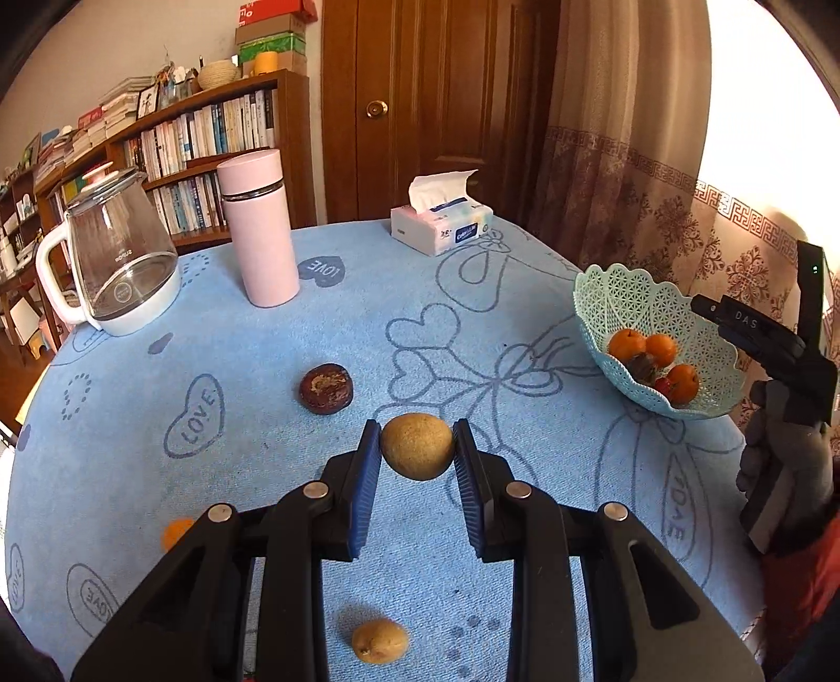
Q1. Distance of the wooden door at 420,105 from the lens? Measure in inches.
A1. 35.4 in.

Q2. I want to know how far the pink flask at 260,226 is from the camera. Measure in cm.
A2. 26.6 cm.

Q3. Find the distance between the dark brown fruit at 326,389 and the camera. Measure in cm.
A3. 22.2 cm.

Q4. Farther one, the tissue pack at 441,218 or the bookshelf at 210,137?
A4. The bookshelf.

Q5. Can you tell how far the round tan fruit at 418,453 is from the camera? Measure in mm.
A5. 104 mm.

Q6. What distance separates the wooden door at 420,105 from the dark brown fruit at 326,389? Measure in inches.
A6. 43.4 in.

